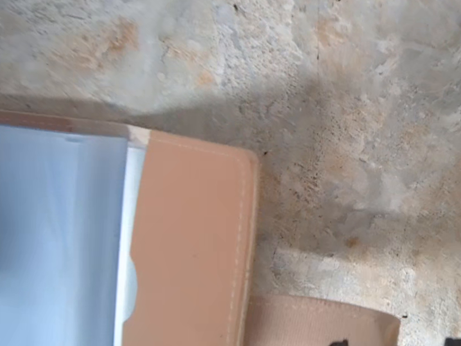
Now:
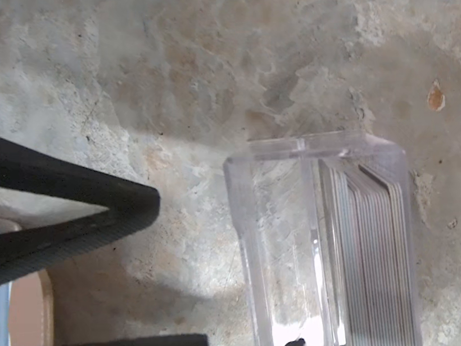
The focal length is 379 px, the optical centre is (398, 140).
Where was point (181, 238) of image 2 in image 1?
[359, 133]
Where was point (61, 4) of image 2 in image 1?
out of view
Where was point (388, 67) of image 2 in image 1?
out of view
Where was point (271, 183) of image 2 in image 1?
out of view
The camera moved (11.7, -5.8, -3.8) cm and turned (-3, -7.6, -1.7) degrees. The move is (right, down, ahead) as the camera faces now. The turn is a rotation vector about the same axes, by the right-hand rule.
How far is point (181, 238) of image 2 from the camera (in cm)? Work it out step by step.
Same point in image 1: (359, 133)
Lens distortion: small, but non-square pixels can throw off triangulation
Estimated depth ≈ 19.4 cm
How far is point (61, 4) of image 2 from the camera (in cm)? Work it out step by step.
Same point in image 1: out of view, so can't triangulate
Estimated depth ≈ 18.9 cm
